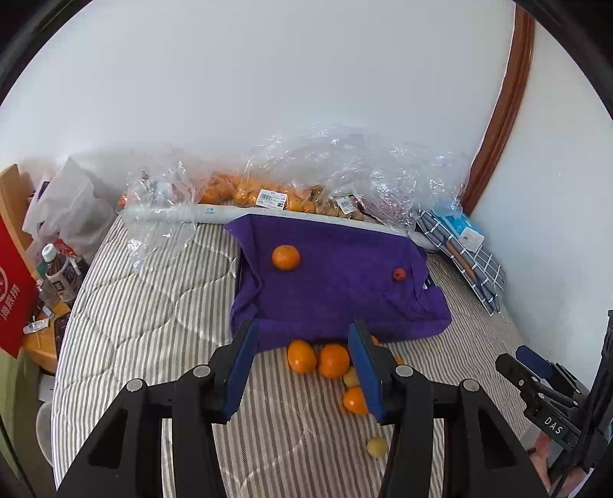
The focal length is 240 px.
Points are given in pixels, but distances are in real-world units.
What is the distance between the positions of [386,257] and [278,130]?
342mm

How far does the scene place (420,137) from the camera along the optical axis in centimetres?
49.9

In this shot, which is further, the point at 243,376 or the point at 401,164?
the point at 401,164

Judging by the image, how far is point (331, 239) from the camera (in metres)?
0.420

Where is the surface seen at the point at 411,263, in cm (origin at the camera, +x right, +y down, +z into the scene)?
(21.0, -0.5, 42.1)

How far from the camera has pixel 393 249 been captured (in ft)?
1.442

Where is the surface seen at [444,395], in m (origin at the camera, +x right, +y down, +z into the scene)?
(0.051, 0.046, 0.064)

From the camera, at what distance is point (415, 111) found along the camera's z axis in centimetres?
44.4

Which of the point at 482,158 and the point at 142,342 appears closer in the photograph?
the point at 142,342

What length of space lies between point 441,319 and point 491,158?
602mm

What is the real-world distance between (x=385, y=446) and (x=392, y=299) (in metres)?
0.225

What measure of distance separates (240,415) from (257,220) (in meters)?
0.291

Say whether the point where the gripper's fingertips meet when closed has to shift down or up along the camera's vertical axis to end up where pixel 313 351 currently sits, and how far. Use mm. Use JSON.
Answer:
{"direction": "down", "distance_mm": 62}

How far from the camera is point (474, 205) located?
0.626m

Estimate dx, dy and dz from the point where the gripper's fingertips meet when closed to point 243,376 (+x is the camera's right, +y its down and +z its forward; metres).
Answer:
(-0.023, 0.009, -0.046)

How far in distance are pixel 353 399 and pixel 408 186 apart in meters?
0.415

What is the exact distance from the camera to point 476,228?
490 mm

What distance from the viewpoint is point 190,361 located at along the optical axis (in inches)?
9.19

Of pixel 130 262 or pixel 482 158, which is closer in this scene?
pixel 130 262

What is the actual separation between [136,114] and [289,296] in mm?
500

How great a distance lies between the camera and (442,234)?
0.460m

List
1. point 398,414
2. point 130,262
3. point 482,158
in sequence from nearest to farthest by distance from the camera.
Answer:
point 398,414 < point 130,262 < point 482,158

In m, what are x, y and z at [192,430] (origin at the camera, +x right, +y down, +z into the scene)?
(-0.031, 0.046, 0.048)

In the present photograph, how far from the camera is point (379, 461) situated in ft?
0.616

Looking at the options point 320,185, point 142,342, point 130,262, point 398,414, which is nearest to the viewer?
point 398,414

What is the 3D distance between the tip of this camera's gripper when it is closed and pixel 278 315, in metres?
0.175

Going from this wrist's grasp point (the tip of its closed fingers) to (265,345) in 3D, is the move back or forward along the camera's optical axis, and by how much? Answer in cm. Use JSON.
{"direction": "forward", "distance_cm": 13.3}
